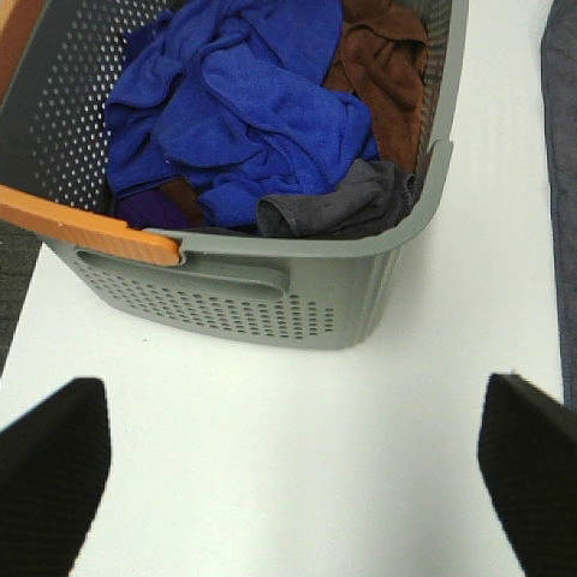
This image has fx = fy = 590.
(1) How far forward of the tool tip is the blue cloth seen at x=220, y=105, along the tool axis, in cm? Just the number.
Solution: 36.8
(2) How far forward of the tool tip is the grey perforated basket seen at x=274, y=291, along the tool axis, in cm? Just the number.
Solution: 20.5
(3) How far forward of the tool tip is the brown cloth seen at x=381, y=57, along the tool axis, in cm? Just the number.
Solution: 43.5
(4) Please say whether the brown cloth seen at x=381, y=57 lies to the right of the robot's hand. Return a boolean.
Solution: True
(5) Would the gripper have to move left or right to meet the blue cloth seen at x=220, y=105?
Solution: left
